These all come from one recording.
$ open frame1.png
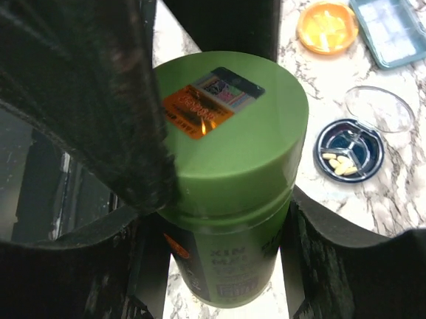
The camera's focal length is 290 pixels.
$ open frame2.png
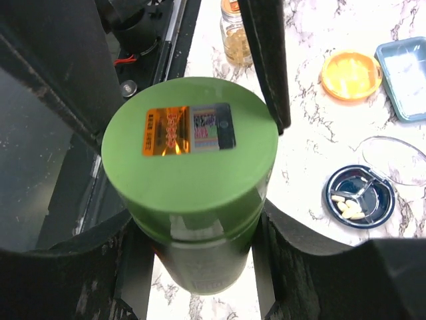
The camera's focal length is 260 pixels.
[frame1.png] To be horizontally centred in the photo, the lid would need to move left.
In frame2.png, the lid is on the right.
